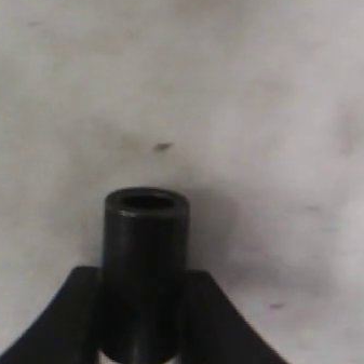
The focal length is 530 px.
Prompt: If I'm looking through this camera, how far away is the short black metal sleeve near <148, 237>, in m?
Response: Somewhere near 0.101 metres.

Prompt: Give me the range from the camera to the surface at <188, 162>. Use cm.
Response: Approximately 12.6 centimetres.

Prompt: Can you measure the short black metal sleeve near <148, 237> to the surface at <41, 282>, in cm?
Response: 4.0 centimetres

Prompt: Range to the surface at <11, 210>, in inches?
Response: Looks like 4.9 inches.

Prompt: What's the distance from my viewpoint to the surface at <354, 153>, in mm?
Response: Somewhere near 130 millimetres.

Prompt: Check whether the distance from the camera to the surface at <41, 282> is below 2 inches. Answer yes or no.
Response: no

